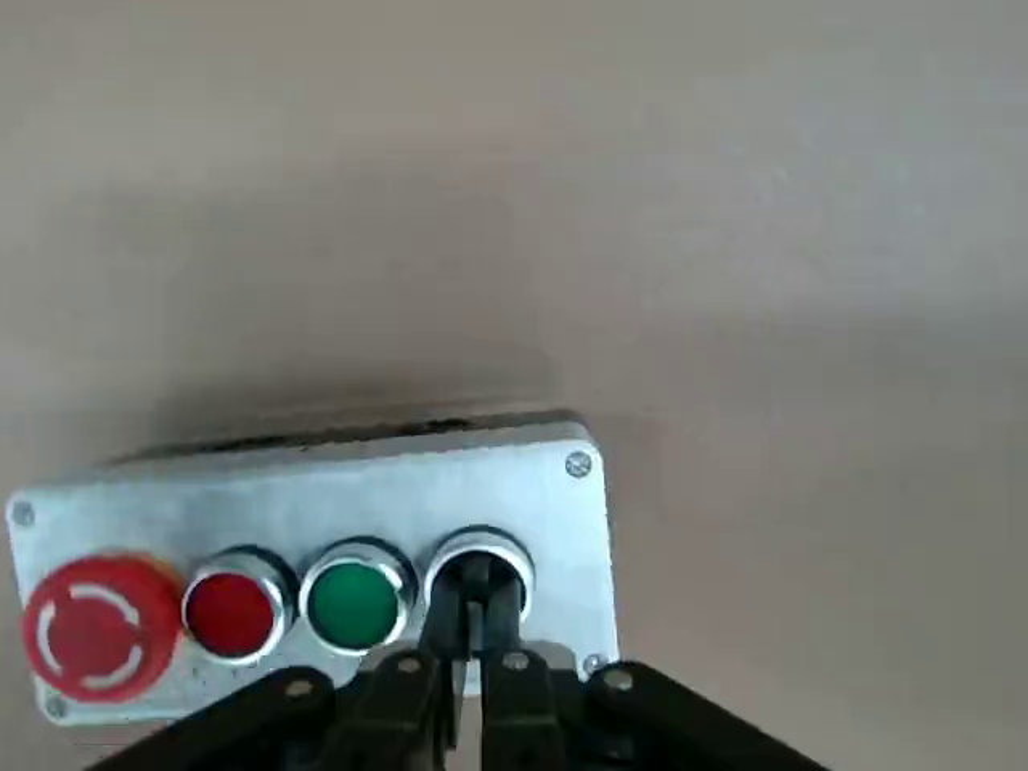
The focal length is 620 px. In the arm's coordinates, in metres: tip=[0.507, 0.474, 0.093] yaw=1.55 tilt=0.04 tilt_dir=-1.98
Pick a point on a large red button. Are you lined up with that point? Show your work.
Large red button: pixel (105, 628)
Where the gripper would land: (503, 510)
Error right in the picture ≈ -0.095 m
Error up in the picture ≈ -0.005 m
Picture right, in the arm's axes = (cos(yaw), sin(yaw)) = (cos(1.55), sin(1.55)) = (0.021, 1.000)
Picture up, in the arm's axes = (-sin(yaw), cos(yaw)) = (-1.000, 0.021)
Move = error right × picture right + error up × picture up = -0.095 × (0.021, 1.000) + (-0.005) × (-1.000, 0.021) = (0.003, -0.095) m
New position = tip + move = (0.507, 0.474) + (0.003, -0.095) = (0.510, 0.379) m
Length of the move = √(0.003² + (-0.095)²) = 0.095 m
Lined up (within 0.02 m)? 0.095 ≥ 0.02, so no
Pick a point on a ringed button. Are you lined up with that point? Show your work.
Ringed button: pixel (518, 551)
Where the gripper would land: (503, 510)
Error right in the picture ≈ 0.009 m
Error up in the picture ≈ 0.011 m (measured parallel to the ground, though from here the point appears below the landing spot)
Picture right, in the arm's axes = (cos(yaw), sin(yaw)) = (cos(1.55), sin(1.55)) = (0.021, 1.000)
Picture up, in the arm's axes = (-sin(yaw), cos(yaw)) = (-1.000, 0.021)
Move = error right × picture right + error up × picture up = 0.009 × (0.021, 1.000) + 0.011 × (-1.000, 0.021) = (-0.011, 0.009) m
New position = tip + move = (0.507, 0.474) + (-0.011, 0.009) = (0.496, 0.483) m
Length of the move = √((-0.011)² + 0.009²) = 0.014 m
Lined up (within 0.02 m)? 0.014 < 0.02, so yes
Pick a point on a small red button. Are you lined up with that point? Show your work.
Small red button: pixel (238, 614)
Where the gripper would land: (503, 510)
Error right in the picture ≈ -0.064 m
Error up in the picture ≈ -0.005 m
Picture right, in the arm's axes = (cos(yaw), sin(yaw)) = (cos(1.55), sin(1.55)) = (0.021, 1.000)
Picture up, in the arm's axes = (-sin(yaw), cos(yaw)) = (-1.000, 0.021)
Move = error right × picture right + error up × picture up = -0.064 × (0.021, 1.000) + (-0.005) × (-1.000, 0.021) = (0.004, -0.064) m
New position = tip + move = (0.507, 0.474) + (0.004, -0.064) = (0.511, 0.410) m
Length of the move = √(0.004² + (-0.064)²) = 0.064 m
Lined up (within 0.02 m)? 0.064 ≥ 0.02, so no
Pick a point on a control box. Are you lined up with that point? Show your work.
Control box: pixel (387, 497)
Where the gripper would land: (503, 510)
Error right in the picture ≈ -0.027 m
Error up in the picture ≈ 0.024 m
Picture right, in the arm's axes = (cos(yaw), sin(yaw)) = (cos(1.55), sin(1.55)) = (0.021, 1.000)
Picture up, in the arm's axes = (-sin(yaw), cos(yaw)) = (-1.000, 0.021)
Move = error right × picture right + error up × picture up = -0.027 × (0.021, 1.000) + 0.024 × (-1.000, 0.021) = (-0.025, -0.026) m
New position = tip + move = (0.507, 0.474) + (-0.025, -0.026) = (0.482, 0.448) m
Length of the move = √((-0.025)² + (-0.026)²) = 0.036 m
Lined up (within 0.02 m)? 0.036 ≥ 0.02, so no
